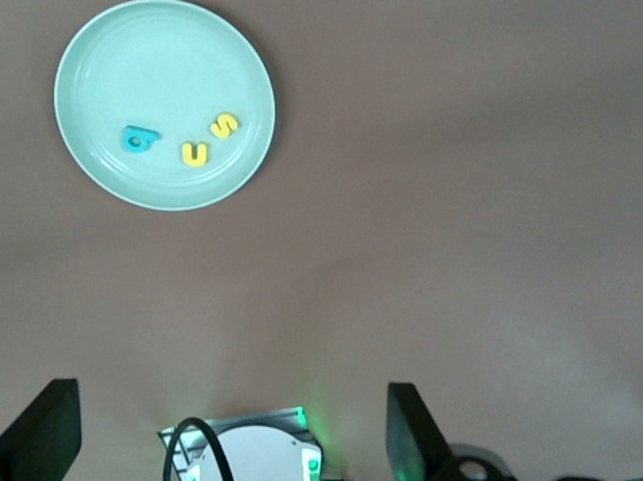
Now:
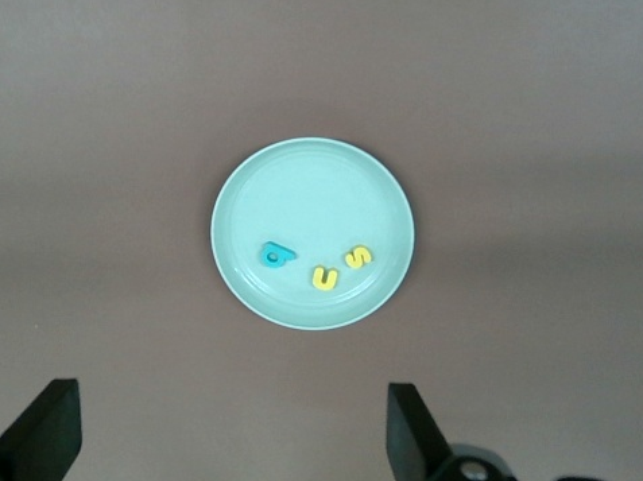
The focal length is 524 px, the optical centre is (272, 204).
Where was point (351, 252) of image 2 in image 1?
[215, 121]
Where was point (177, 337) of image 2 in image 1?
[63, 243]
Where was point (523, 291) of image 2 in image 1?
[398, 130]
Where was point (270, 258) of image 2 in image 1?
[132, 143]
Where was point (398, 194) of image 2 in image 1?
[248, 50]
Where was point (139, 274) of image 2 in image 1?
[3, 186]
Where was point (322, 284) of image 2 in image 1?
[194, 161]
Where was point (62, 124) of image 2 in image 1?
out of view
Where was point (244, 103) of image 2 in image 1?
out of view
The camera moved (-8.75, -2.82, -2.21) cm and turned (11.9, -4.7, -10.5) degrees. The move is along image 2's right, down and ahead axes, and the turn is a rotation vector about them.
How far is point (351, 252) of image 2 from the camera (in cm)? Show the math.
Same point in image 1: (215, 121)
Lens distortion: small
Without the rotation = (215, 121) rotated by (-11.9, 4.7, 10.5) degrees = (264, 225)
Parallax in x = 264 - 351 = -87 px
Pixels from centre = 264 - 272 = -8 px
Depth = (focal length * move right - pixels from centre * move ahead) / parallax = (524 * (-8.75) - (-8) * (-2.21)) / (-87) = (-4585 - 17.68) / (-87) = -4602.68 / (-87) = 52.9 cm
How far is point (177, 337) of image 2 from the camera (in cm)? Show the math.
Same point in image 1: (63, 243)
Lens distortion: small
Without the rotation = (63, 243) rotated by (-11.9, 4.7, 10.5) degrees = (92, 317)
Parallax in x = 92 - 177 = -85 px
Pixels from centre = 92 - 272 = -180 px
Depth = (focal length * move right - pixels from centre * move ahead) / parallax = (524 * (-8.75) - (-180) * (-2.21)) / (-85) = (-4585 - 397.8) / (-85) = -4982.8 / (-85) = 58.6 cm
